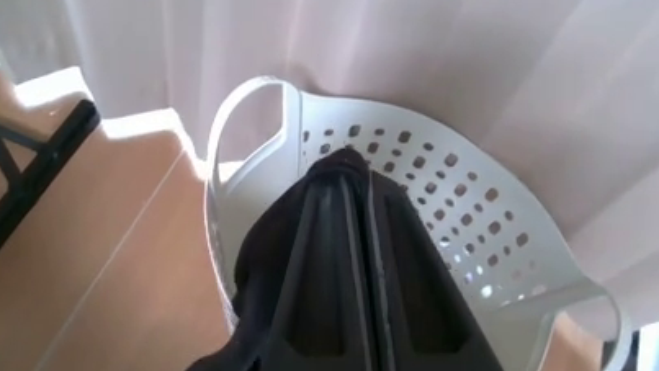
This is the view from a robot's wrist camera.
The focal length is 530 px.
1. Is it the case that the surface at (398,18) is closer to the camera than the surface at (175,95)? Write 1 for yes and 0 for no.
1
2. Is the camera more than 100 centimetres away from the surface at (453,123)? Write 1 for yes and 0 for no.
0
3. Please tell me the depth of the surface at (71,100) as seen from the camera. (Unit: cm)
96.3 centimetres
